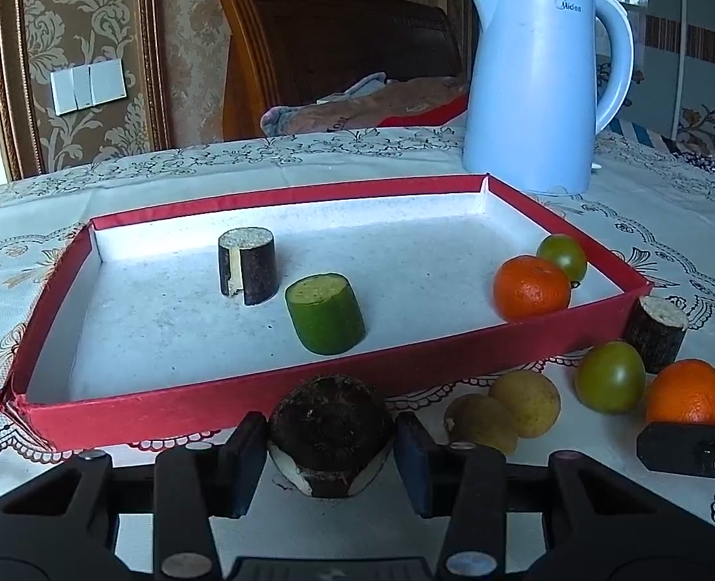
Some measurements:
Query: Distance of the red tray at [179, 410] from the lens? No need to be exact.
Result: about 17 cm
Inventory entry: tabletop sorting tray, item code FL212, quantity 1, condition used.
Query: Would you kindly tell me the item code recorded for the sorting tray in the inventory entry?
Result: The item code is FL212.
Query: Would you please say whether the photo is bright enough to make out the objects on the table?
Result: Yes, the lighting is bright enough to make out the objects on the table clearly.
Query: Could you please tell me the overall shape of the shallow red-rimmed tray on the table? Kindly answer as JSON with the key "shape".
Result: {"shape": "rectangular"}
Query: nearer the camera? the surface at [423, 319] or the surface at [372, 21]
Result: the surface at [423, 319]
Query: depth of the surface at [242, 554]
No need to be exact.
Result: about 14 cm
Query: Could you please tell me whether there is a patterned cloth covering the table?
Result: Yes, the table is covered with a light cloth that has a decorative pattern.
Query: Distance from the surface at [423, 319] to the surface at [192, 235]? No need to be exact.
Result: about 18 cm
